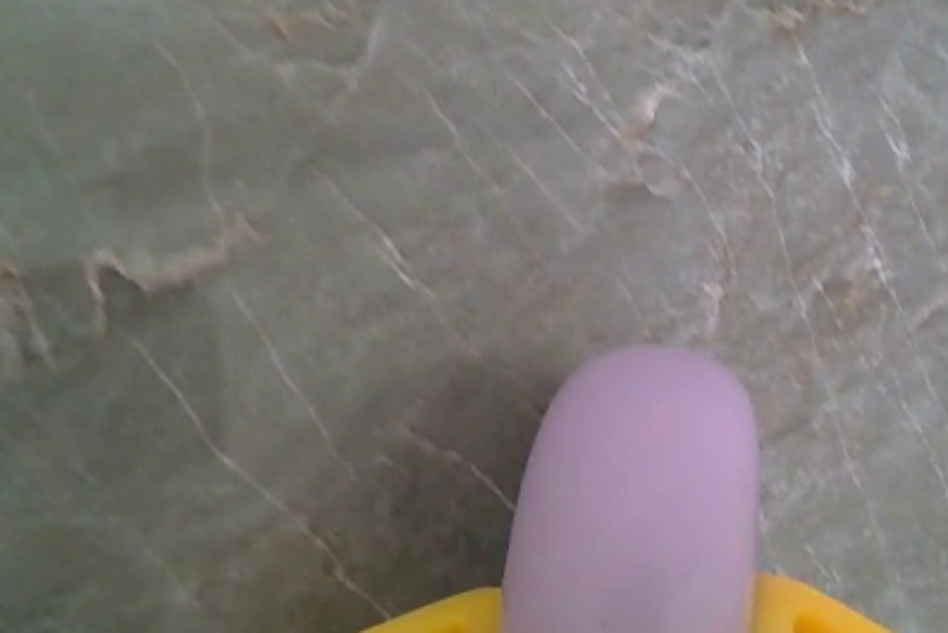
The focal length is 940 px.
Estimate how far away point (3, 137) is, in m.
0.087
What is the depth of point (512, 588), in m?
0.071
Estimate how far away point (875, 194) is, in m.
0.142
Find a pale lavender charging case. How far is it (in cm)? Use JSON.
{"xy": [631, 529], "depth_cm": 6.7}
